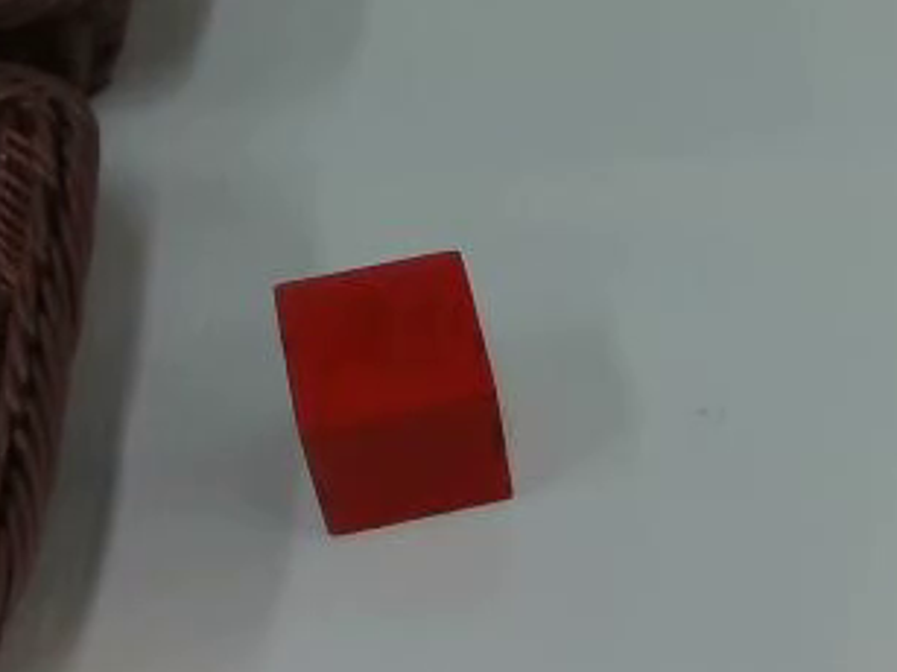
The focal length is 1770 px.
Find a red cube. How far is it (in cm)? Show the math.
Pixel: (384, 343)
Opposite edges: (368, 269), (417, 515)
Apparent span = sqrt((417 - 368)^2 + (515 - 269)^2) = 251 px
Real span ≈ 6.5 cm
Distance from the camera = focal length * real span / apparent span = 1770 * 6.5 / 251 = 45.8 cm
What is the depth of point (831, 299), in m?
0.51
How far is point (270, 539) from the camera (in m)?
0.46
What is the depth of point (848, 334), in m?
0.50
